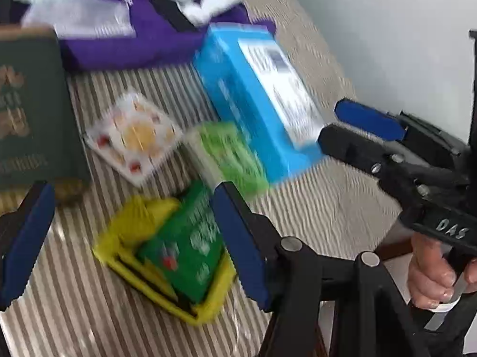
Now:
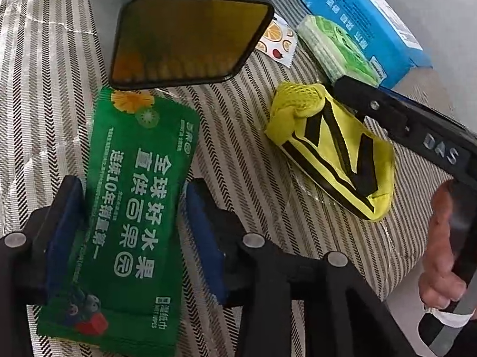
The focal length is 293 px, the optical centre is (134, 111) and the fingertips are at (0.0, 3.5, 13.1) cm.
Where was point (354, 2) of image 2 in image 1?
[243, 92]
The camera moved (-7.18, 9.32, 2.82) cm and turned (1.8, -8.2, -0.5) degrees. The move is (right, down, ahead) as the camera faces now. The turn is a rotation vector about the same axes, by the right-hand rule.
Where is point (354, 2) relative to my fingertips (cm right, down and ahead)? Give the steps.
In image 1: (243, 92)
Lens distortion: too large to triangulate
Depth ~ 19.8 cm
Right of the camera ~ 20.2 cm
Down from the camera ~ -10.0 cm
Offset = (right, down, depth) - fingertips = (20.2, -10.0, 19.8) - (0.0, 3.5, 13.1) = (20.2, -13.5, 6.7) cm
Between the fingers? no
